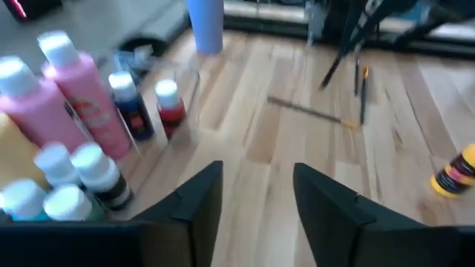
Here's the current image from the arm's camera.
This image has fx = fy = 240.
Q: If a plate must go to the right of both the yellow-orange bottle at (453,181) and the yellow bottle at (18,150) in the image, which one must it go beside, the yellow bottle at (18,150) or the yellow-orange bottle at (453,181)?
A) the yellow-orange bottle B) the yellow bottle
A: A) the yellow-orange bottle
Q: If the wrist camera were rolled a half turn about its viewing axis before the shot, which side of the yellow-orange bottle at (453,181) would the yellow bottle at (18,150) appear on, left or right?
A) right B) left
A: A) right
Q: Which way should a virtual pan shift the view, right or left, so that the blue bottle at (126,93) drifts toward the edge?
A) right B) left
A: A) right
